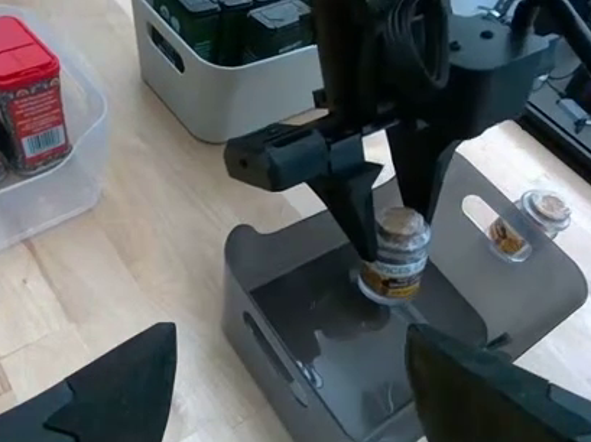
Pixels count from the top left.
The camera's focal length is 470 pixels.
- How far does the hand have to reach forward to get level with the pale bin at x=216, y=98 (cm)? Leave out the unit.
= 28.1
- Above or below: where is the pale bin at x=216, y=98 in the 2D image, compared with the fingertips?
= above
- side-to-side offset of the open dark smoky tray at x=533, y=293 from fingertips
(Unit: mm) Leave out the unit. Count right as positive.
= 177
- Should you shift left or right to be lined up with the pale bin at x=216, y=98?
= left
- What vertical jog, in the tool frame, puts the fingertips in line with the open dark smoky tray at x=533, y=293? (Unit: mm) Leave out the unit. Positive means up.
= -72
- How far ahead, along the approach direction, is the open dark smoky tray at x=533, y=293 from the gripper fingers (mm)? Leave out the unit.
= 183
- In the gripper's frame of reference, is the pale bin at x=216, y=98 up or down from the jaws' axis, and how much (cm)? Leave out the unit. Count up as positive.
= 4.6
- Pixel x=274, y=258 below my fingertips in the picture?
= no
